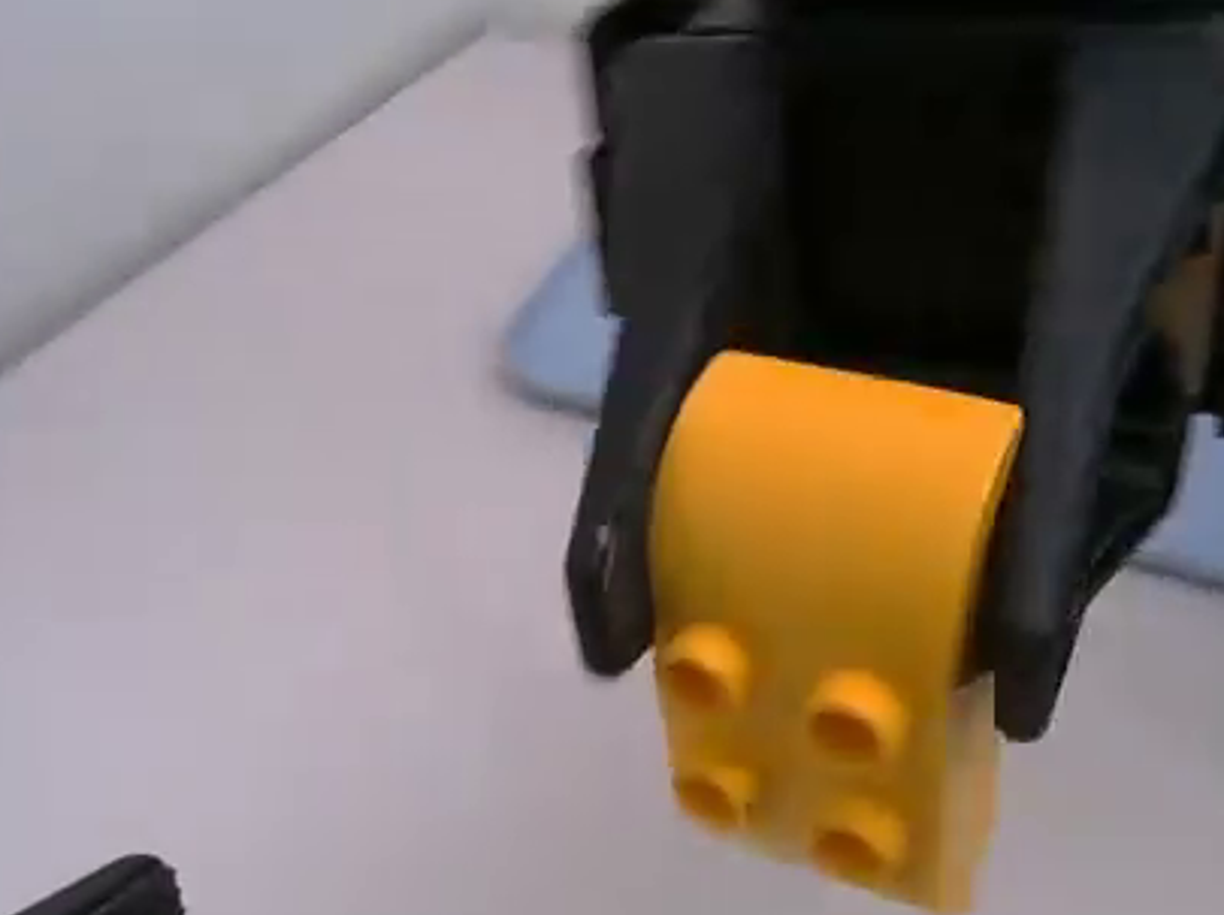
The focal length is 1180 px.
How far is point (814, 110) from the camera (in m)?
0.152
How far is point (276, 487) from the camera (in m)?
0.472
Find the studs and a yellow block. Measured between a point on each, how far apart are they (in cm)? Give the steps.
Studs: at (856, 720), depth: about 10.3 cm
Yellow block: at (817, 566), depth: about 10.3 cm
Difference across the image: about 1.4 cm
Depth difference = 10.3 - 10.3 = 0.0 cm
Straight-line distance = sqrt(difference across the image^2 + depth difference^2) = sqrt(1.4^2 + 0.0^2) = 1.4 cm
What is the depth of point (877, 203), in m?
0.157
